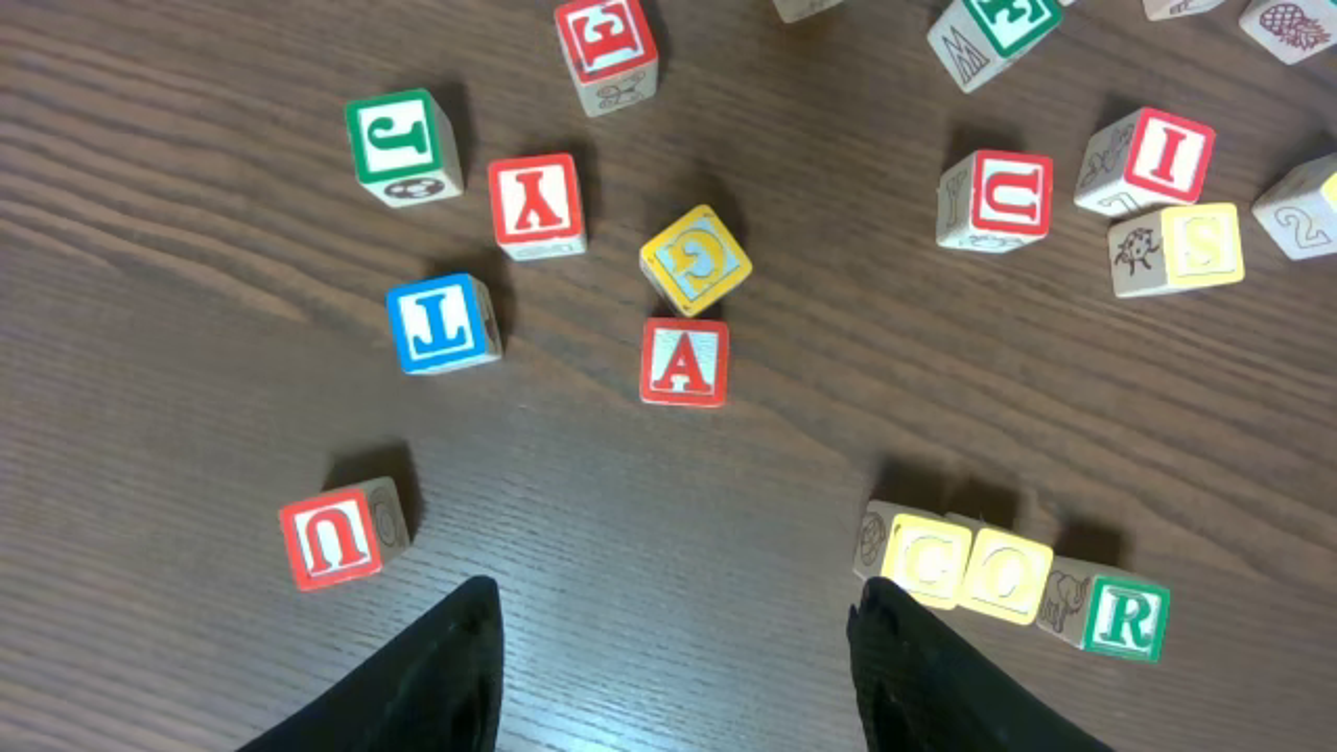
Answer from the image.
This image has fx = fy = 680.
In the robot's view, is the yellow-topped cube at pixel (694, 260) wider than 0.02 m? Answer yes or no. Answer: Yes.
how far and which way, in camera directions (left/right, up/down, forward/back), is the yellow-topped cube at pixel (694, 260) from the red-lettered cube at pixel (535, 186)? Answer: 0.056 m right / 0.025 m down / 0.003 m forward.
